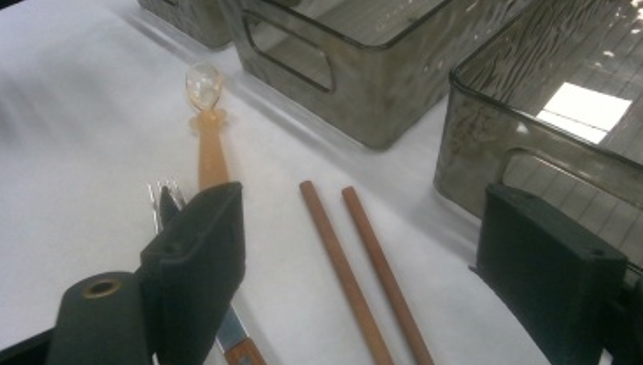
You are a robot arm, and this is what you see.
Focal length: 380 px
[request] How much distance lies between the chopsticks located at x=353, y=283 and the surface at x=587, y=348, point to point?
[reply] It comes to 126 millimeters.
[request] Compute the norm of the vector from the surface at x=347, y=121 to the surface at x=629, y=297.
[reply] Around 187 millimeters, point to point.
[request] What's the camera's distance to the chopsticks located at x=353, y=283?
[reply] I'd estimate 190 millimeters.
[request] please estimate depth for the surface at x=629, y=297
[reply] The surface at x=629, y=297 sits about 64 millimeters away.
[request] Depth comparison between the surface at x=74, y=21 and the surface at x=347, y=121: which is farther?
[reply] The surface at x=74, y=21 sits farther back.
[request] Depth comparison between the surface at x=209, y=93 and the surface at x=547, y=116: which is farther?
[reply] The surface at x=209, y=93 is more distant.
[request] Does the surface at x=39, y=258 fall at a range of less than 500 millimeters from the camera? Yes or no?
[reply] yes
[request] Please tell me the depth of the surface at x=587, y=348 as seen from the camera.
[reply] Roughly 70 millimeters.
